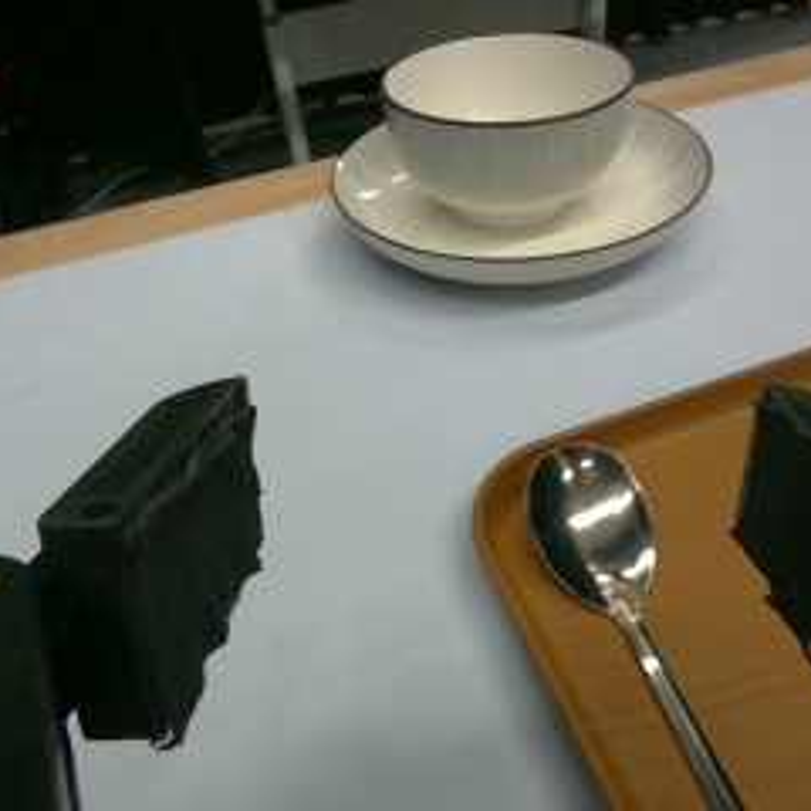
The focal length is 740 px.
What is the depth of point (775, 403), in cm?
9.5
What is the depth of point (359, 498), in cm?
25.1
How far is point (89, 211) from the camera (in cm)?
179.6
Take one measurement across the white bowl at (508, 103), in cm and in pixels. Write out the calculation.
Actual span ≈ 10.0 cm
Edges: (390, 131), (623, 131)
Span in the image = 623 - 390 = 233 px
